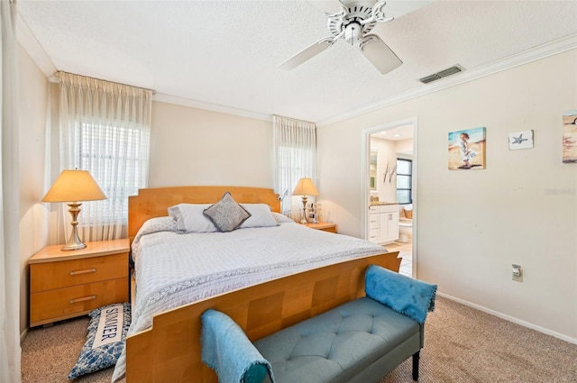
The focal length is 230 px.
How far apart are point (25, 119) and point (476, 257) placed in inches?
175

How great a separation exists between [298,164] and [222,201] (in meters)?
1.77

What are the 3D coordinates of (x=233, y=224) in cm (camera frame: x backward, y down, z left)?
(-272, 39, 64)

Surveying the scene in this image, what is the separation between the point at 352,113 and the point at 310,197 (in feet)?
5.41

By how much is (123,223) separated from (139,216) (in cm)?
20

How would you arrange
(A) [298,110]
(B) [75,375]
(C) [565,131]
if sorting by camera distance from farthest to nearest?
(A) [298,110]
(C) [565,131]
(B) [75,375]

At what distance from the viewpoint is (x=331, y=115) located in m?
4.01

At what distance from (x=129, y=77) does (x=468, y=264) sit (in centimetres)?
426

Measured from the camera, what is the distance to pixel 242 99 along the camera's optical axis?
3.27 meters

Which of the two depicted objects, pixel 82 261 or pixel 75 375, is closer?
pixel 75 375

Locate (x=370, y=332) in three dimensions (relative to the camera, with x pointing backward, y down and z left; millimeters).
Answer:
(-1345, 813, -474)

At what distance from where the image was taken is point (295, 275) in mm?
1394

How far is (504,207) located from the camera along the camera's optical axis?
2.27 metres

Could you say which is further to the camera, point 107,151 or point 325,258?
point 107,151

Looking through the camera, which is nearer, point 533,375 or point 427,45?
point 533,375

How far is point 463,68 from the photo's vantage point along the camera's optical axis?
93.1 inches

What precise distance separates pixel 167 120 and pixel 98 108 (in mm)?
721

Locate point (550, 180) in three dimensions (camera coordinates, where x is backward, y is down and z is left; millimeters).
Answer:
(-2020, -93, -2259)

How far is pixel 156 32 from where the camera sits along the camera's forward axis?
73.8 inches

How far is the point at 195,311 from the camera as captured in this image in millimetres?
1091

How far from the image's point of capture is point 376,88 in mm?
2908

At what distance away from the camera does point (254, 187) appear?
12.4ft

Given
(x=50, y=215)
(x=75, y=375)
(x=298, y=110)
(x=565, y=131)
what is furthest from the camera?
(x=298, y=110)
